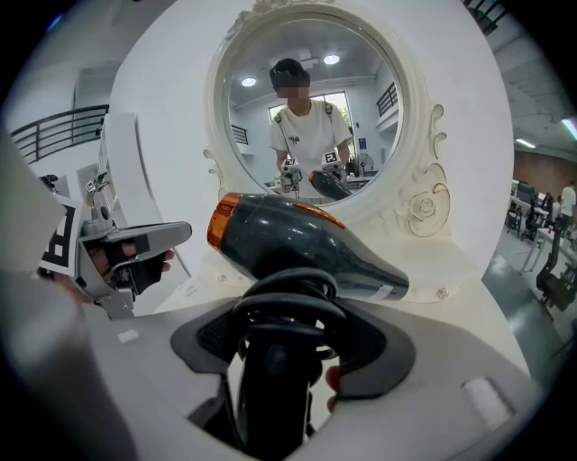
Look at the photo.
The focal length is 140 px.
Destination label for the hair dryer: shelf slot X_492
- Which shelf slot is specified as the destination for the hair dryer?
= Shelf slot X_492
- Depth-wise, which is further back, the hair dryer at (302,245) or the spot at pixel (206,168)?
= spot at pixel (206,168)
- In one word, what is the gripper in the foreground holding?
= Hairdryer
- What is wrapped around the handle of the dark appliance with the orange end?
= A black cord is wrapped around the handle of the appliance.
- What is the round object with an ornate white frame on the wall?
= A mirror
